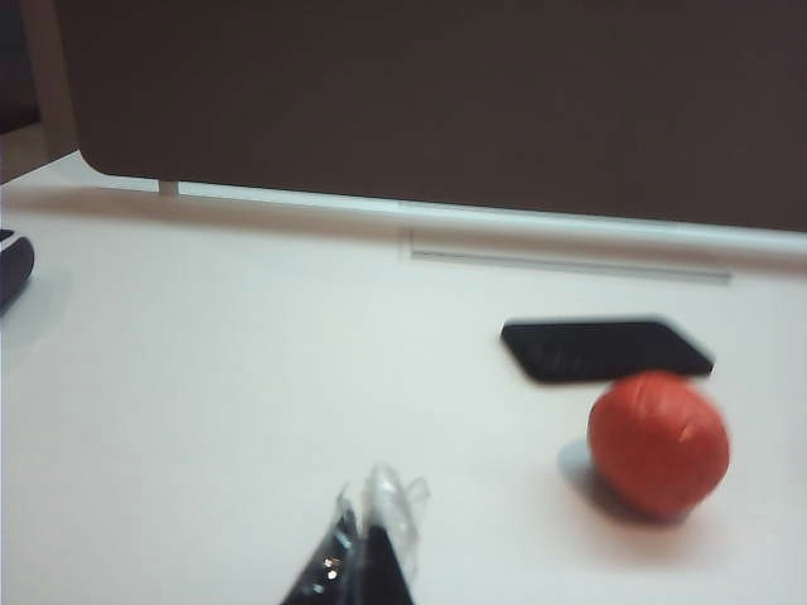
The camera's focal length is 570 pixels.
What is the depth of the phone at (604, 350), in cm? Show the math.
Actual size ≈ 16.4 cm
Endpoints: (512, 352), (698, 349)
Size in pixels = √((698 - 512)² + (352 - 349)²) = 186 px
Depth = focal length × actual size / size in pixels = 570 × 16.4 / 186 = 50.3 cm
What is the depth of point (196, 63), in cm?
64.9
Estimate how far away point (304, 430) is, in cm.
36.7
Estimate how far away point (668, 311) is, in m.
0.577
